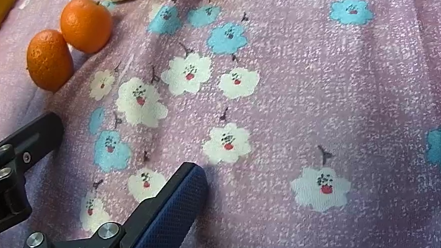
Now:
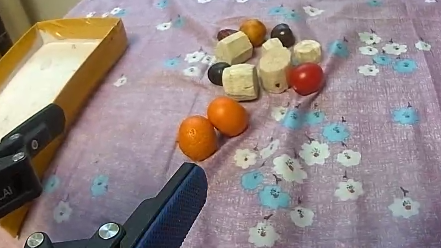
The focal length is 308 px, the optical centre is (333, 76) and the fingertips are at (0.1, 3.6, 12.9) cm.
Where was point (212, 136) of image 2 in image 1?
[64, 56]
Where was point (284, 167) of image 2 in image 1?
[130, 99]
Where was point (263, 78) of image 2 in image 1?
out of view
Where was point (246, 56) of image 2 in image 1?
out of view
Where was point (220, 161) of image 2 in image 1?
[74, 91]
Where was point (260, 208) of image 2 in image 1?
[92, 168]
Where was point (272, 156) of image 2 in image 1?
[121, 81]
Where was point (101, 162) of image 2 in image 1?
out of view
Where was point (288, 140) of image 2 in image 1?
[147, 53]
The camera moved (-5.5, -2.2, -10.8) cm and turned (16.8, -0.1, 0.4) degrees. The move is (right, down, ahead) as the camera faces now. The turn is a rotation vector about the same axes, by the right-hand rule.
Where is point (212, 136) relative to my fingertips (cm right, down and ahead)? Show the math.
In image 1: (64, 56)
Lens distortion: too large to triangulate
Estimated depth ≈ 22.4 cm
Right of the camera ≈ -9.4 cm
Down from the camera ≈ 4.7 cm
From the fingertips = (right, down, depth) − fingertips = (-9.4, 4.7, 22.4) − (0.1, 3.6, 12.9) = (-9.5, 1.1, 9.5) cm
Between the fingers? no
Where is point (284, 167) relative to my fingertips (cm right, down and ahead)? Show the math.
In image 1: (130, 99)
Lens distortion: too large to triangulate
Estimated depth ≈ 21.6 cm
Right of the camera ≈ -3.5 cm
Down from the camera ≈ 6.7 cm
From the fingertips = (right, down, depth) − fingertips = (-3.5, 6.7, 21.6) − (0.1, 3.6, 12.9) = (-3.6, 3.1, 8.7) cm
Between the fingers? no
